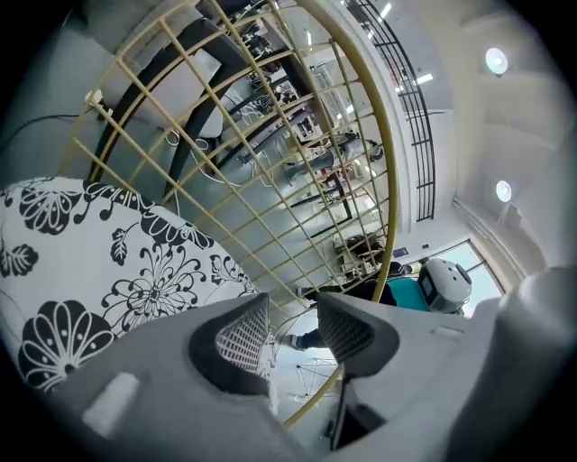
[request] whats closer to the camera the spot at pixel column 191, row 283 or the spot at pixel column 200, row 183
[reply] The spot at pixel column 191, row 283.
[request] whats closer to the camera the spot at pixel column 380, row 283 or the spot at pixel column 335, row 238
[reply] The spot at pixel column 380, row 283.
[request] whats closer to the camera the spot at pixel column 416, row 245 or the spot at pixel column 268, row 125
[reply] The spot at pixel column 268, row 125.
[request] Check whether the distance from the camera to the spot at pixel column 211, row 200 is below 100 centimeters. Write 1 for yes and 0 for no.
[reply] 1
